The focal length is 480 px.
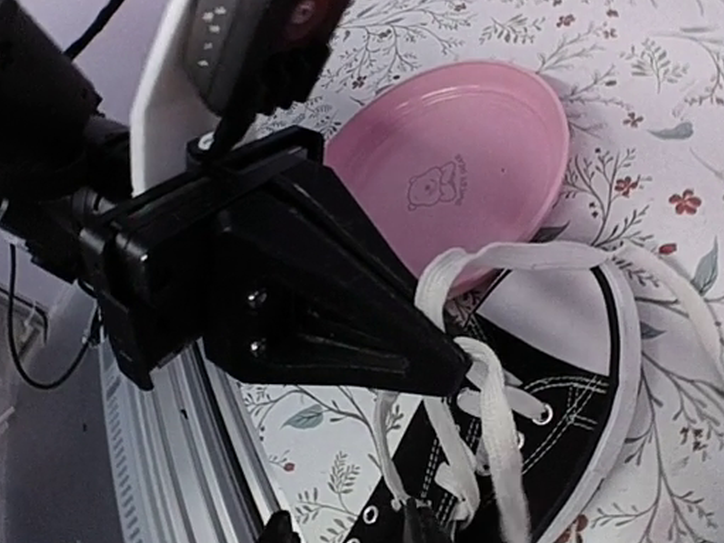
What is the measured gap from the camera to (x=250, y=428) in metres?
0.313

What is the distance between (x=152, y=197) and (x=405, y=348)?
85 mm

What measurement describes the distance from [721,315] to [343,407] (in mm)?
210

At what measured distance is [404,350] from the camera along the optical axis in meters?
0.133

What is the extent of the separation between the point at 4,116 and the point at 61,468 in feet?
1.573

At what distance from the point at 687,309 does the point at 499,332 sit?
0.304 ft

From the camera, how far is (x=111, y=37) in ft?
1.849

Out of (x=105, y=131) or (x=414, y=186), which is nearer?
(x=105, y=131)

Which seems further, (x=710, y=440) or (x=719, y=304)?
(x=719, y=304)

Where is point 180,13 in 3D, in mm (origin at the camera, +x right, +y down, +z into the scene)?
(-44, -64, 103)

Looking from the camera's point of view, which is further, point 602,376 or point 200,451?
point 200,451

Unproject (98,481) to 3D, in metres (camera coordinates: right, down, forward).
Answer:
(-0.254, 0.203, 0.390)

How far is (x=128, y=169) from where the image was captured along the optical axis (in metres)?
0.165

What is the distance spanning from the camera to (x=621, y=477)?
173mm

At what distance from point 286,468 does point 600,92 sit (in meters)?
0.310

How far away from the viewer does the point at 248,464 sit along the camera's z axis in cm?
29.7

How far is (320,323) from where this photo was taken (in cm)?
16.3

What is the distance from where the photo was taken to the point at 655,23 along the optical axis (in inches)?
10.64

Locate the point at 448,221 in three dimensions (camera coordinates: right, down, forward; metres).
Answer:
(0.053, -0.030, 0.292)

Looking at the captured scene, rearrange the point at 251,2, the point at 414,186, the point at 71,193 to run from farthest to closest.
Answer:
1. the point at 414,186
2. the point at 71,193
3. the point at 251,2

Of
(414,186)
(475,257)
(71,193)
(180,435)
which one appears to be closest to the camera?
(475,257)

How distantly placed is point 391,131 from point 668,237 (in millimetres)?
220

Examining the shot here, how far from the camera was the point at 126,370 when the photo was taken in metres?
0.149
